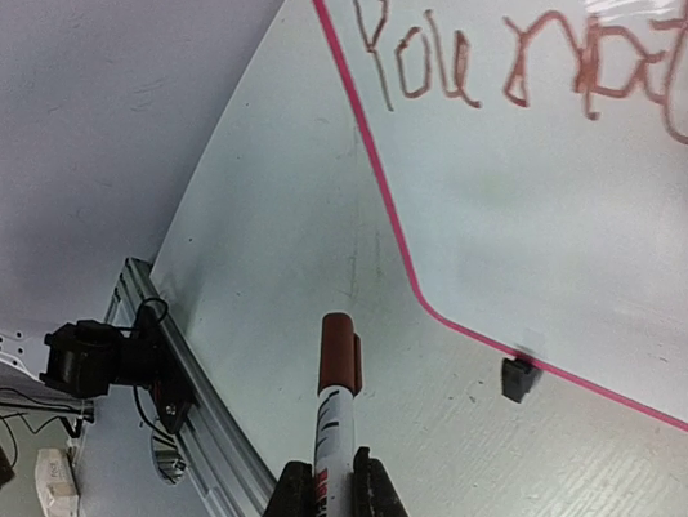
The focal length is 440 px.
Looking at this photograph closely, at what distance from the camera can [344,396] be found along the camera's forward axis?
12.2 centimetres

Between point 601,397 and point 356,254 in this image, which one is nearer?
point 601,397

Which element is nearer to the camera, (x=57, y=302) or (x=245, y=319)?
(x=245, y=319)

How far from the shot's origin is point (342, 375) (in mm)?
131

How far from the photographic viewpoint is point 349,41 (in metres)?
0.169

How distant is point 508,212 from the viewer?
0.579ft

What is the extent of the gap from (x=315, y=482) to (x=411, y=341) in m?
0.240

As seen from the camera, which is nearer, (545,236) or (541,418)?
(545,236)

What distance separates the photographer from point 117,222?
598 mm

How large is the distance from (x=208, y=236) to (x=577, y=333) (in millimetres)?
456

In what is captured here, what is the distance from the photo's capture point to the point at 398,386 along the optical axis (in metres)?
0.316

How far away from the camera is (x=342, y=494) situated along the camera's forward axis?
0.081 meters

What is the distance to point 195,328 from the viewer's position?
1.697 feet

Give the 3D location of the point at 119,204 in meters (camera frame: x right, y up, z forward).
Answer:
(-0.327, 0.079, 0.587)

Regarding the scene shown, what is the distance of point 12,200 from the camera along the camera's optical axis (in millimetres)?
487

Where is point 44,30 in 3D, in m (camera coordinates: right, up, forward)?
(-0.371, 0.285, 0.415)

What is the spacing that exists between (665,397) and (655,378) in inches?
0.57

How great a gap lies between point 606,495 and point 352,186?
31.4 centimetres

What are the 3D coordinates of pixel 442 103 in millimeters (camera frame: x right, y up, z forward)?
(38, 59, 161)

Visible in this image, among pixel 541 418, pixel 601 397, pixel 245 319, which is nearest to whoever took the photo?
pixel 601 397

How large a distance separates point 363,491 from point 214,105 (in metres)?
0.620

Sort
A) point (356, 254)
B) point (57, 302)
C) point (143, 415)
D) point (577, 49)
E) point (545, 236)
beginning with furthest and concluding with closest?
point (57, 302), point (143, 415), point (356, 254), point (545, 236), point (577, 49)

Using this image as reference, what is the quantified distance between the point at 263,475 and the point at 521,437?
0.804 ft
